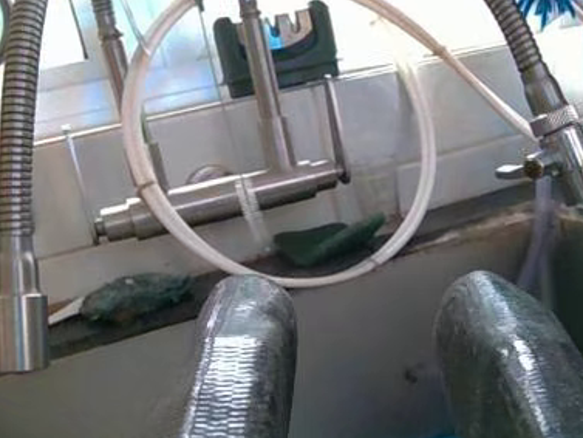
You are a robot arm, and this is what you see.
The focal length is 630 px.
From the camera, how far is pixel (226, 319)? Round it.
0.08 m
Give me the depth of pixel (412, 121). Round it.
0.50 m
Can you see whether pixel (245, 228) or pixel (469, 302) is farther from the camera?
Pixel (245, 228)
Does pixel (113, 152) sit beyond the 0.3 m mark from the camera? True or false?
True
